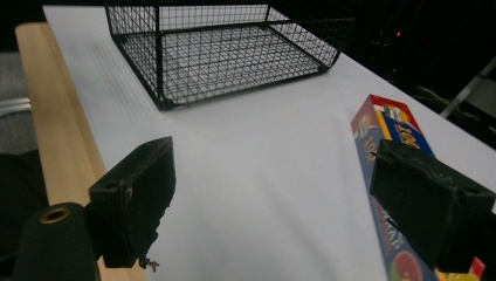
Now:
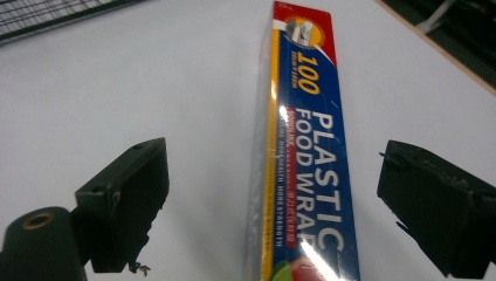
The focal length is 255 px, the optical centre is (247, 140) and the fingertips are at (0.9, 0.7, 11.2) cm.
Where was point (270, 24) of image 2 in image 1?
[370, 107]
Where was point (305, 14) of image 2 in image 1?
[392, 103]
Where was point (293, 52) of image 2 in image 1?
[394, 124]
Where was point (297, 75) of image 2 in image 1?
[402, 138]
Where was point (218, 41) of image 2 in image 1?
[322, 117]
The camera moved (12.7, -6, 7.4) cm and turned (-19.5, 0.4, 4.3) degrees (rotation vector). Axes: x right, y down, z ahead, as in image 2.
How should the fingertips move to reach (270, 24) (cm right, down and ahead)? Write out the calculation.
Same point in image 1: (370, 107)
Lens distortion: small
With the camera's turn undone = (370, 107) rotated by (19.5, -0.4, -4.3) degrees = (376, 0)
Disparity in x = 376 − 270 = 106 px
Pixels from centre = 376 − 247 = 129 px
Depth = (focal length × move right − pixels from centre × move ahead) / disparity = (255 × 12.7 − 129 × 7.4) / 106 = (3238.5 − 954.6) / 106 = 2283.9 / 106 = 21.5 cm
Right of the camera = (x − centre x) × depth / focal length = (270 − 247) × 21.5 / 255 = 1.9 cm
Down from the camera = (y − centre y) × depth / focal length = (24 − 140) × 21.5 / 255 = -9.8 cm
Offset = (right, down, depth) − fingertips = (1.9, -9.8, 21.5) − (0.9, 0.7, 11.2) = (1.0, -10.5, 10.3) cm
Between the fingers? no
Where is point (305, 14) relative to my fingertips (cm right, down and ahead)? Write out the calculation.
Same point in image 1: (392, 103)
Lens distortion: small
With the camera's turn undone = (392, 103) rotated by (19.5, -0.4, -4.3) degrees = (401, -7)
Disparity in x = 401 − 305 = 96 px
Pixels from centre = 401 − 247 = 154 px
Depth = (focal length × move right − pixels from centre × move ahead) / disparity = (255 × 12.7 − 154 × 7.4) / 96 = (3238.5 − 1139.6) / 96 = 2098.9 / 96 = 21.9 cm
Right of the camera = (x − centre x) × depth / focal length = (305 − 247) × 21.9 / 255 = 5.0 cm
Down from the camera = (y − centre y) × depth / focal length = (14 − 140) × 21.9 / 255 = -10.8 cm
Offset = (right, down, depth) − fingertips = (5.0, -10.8, 21.9) − (0.9, 0.7, 11.2) = (4.1, -11.5, 10.7) cm
Between the fingers? no
